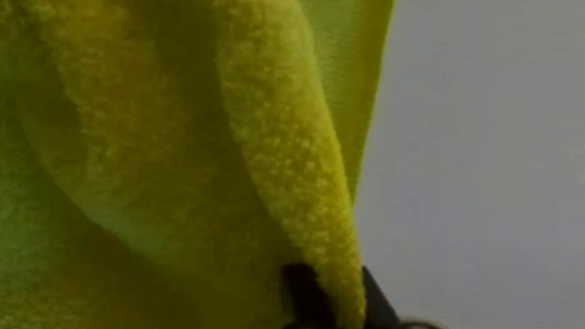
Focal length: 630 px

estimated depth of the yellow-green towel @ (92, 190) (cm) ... 15.6
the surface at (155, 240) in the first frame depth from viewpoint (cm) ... 16.4
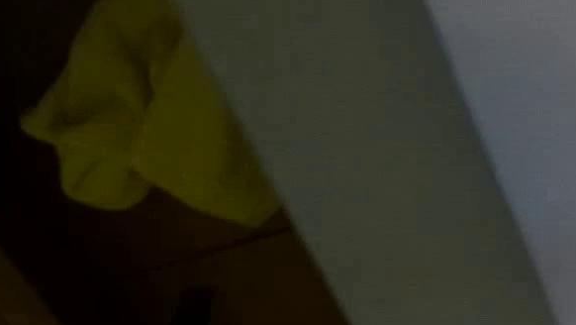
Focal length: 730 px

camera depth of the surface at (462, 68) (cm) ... 45.6
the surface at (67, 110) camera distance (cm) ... 46.2
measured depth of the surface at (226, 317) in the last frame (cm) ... 59.6
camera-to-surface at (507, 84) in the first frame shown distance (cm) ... 23.2
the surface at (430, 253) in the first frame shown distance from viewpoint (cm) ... 23.9
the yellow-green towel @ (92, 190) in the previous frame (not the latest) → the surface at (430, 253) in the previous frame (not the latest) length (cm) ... 13.4
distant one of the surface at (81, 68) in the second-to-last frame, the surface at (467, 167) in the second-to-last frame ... surface at (467, 167) in the second-to-last frame
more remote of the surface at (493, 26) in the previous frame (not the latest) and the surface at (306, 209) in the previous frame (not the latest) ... surface at (493, 26) in the previous frame (not the latest)
